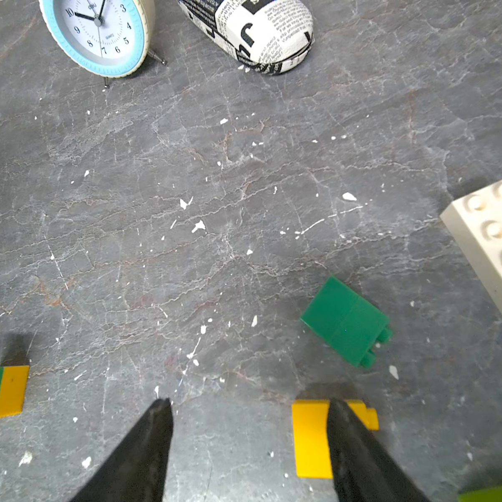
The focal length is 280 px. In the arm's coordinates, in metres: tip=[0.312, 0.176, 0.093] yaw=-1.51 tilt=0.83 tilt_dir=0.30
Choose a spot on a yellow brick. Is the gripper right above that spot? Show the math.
Yellow brick: pixel (310, 439)
Spot straight below the gripper: (287, 388)
Offset right in the picture ≈ 0.014 m
Offset up in the picture ≈ -0.022 m
Picture right, in the arm's axes = (cos(yaw), sin(yaw)) = (cos(-1.51), sin(-1.51)) = (0.061, -0.998)
Picture up, in the arm's axes = (-sin(yaw), cos(yaw)) = (0.998, 0.061)
Move = offset right × picture right + offset up × picture up = 0.014 × (0.061, -0.998) + (-0.022) × (0.998, 0.061) = (-0.021, -0.015) m
Target = tip + move = (0.312, 0.176) + (-0.021, -0.015) = (0.291, 0.161) m
Distance to move = √((-0.021)² + (-0.015)²) = 0.026 m
Lined up (within 0.02 m)? 0.026 ≥ 0.02, so no
